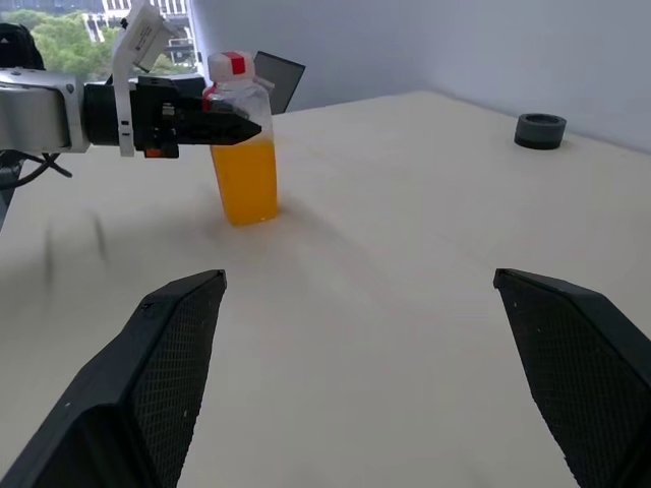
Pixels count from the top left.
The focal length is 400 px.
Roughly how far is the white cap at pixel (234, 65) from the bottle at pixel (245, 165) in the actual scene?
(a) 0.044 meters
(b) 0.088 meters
b
